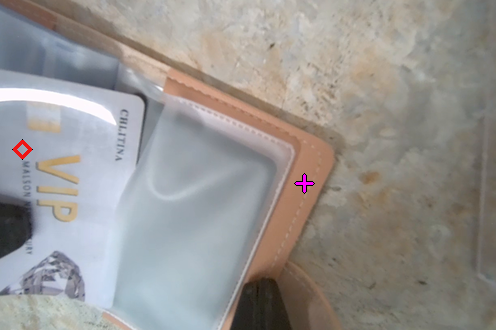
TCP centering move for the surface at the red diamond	Left 3 inches and up 2 inches
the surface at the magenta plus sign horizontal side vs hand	Right
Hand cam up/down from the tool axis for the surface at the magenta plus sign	Up
